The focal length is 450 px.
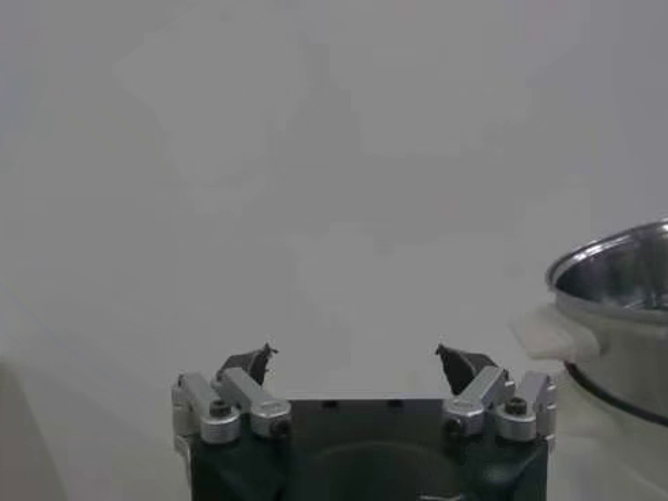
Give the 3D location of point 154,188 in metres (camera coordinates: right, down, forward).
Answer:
(-0.230, -0.079, 0.571)

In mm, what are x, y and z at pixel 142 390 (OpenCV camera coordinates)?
(-266, 193, 615)

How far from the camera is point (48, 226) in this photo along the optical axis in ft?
1.870

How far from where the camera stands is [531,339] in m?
0.342

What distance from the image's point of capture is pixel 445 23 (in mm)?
554

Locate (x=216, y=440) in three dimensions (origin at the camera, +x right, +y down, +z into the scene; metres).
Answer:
(-0.039, 0.064, 0.150)

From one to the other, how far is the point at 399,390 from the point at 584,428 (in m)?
0.332

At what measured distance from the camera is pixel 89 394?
61.1 centimetres

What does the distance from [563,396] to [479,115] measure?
1.191ft

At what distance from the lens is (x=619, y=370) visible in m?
0.303

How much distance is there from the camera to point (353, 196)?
586 mm

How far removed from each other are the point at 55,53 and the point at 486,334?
2.184ft

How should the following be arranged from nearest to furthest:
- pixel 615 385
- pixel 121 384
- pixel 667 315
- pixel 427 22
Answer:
1. pixel 667 315
2. pixel 615 385
3. pixel 427 22
4. pixel 121 384

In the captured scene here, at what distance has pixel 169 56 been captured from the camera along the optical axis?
0.548 m

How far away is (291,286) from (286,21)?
0.333m

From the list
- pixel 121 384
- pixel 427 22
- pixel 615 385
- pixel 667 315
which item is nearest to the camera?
pixel 667 315

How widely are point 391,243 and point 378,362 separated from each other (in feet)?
0.561

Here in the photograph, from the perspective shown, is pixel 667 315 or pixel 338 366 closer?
pixel 667 315

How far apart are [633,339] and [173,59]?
0.553 m

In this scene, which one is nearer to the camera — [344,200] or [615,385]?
[615,385]

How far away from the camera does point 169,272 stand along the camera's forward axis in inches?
23.21

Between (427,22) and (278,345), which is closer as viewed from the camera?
(427,22)

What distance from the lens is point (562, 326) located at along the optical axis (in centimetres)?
33.9
